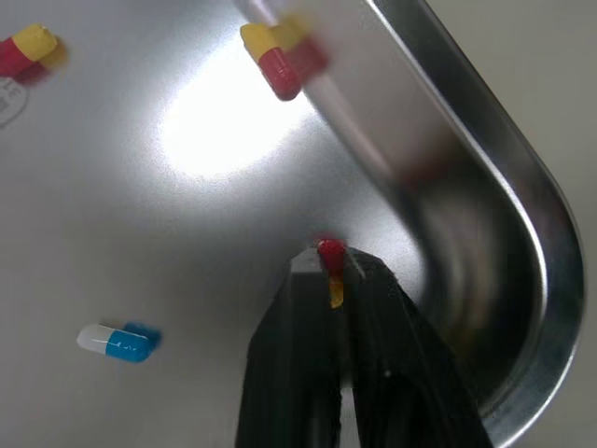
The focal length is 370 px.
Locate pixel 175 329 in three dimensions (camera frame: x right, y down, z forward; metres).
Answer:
(-0.038, 0.032, 0.111)

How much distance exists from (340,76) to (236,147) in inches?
1.41

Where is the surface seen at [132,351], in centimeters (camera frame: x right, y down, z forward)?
(-4.9, 3.7, 10.7)

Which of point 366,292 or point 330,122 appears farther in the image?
point 330,122

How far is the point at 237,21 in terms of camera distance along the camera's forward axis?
0.348 feet

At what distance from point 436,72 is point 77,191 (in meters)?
0.105

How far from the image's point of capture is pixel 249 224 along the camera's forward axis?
109 millimetres

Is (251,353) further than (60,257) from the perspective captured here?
No

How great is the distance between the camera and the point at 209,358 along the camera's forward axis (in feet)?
0.366

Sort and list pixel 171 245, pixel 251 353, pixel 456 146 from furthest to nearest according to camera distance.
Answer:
pixel 171 245 > pixel 456 146 > pixel 251 353

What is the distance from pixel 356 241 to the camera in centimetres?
10.9

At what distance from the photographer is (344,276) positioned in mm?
99

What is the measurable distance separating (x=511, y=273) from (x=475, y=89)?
0.046 metres

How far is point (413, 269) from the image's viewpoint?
0.108m

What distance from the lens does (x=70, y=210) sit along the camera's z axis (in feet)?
0.360

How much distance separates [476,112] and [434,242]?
3.8cm

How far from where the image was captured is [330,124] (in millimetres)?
107

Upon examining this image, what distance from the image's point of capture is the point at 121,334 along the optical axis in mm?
109

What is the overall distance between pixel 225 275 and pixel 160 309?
23 mm

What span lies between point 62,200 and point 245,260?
0.059m

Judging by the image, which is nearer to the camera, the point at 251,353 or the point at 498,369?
the point at 251,353

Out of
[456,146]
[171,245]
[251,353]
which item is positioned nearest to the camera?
[251,353]

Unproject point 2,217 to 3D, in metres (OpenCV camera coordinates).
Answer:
(-0.091, -0.002, 0.110)
